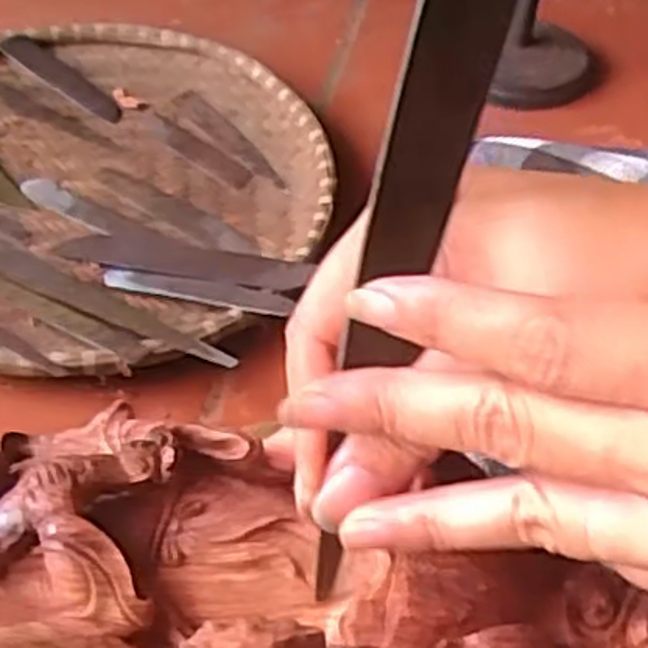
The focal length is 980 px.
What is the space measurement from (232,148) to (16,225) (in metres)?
0.163

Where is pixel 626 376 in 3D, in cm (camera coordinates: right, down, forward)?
(5.7, 1.0, 18.7)

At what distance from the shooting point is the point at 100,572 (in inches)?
9.32

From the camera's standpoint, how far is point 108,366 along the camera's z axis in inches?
20.99

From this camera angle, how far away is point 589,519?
0.207 m

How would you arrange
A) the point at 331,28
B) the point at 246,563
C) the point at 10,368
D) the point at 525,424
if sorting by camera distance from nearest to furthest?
the point at 525,424 < the point at 246,563 < the point at 10,368 < the point at 331,28

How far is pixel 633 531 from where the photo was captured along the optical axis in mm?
200

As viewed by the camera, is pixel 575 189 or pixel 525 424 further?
pixel 575 189

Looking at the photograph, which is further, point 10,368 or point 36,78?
point 36,78

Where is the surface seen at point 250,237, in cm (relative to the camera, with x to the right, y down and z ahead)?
(-4.8, -5.6, 64.0)

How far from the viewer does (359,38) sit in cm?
82.2

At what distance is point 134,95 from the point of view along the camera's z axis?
0.729 m

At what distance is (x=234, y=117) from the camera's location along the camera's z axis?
2.359ft

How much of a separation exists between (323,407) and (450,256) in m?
0.047

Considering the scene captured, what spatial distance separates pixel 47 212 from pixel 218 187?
11.5 centimetres

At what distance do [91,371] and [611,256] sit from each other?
1.204 ft

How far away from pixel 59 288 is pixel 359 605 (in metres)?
0.380

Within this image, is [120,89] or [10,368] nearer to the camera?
[10,368]

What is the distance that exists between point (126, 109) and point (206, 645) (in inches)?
22.93

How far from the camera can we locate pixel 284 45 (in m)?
0.796

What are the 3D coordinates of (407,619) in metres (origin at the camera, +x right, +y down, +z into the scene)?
(0.020, 0.071, 0.232)

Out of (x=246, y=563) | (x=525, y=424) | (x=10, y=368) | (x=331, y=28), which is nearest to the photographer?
(x=525, y=424)

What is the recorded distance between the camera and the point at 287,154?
694mm
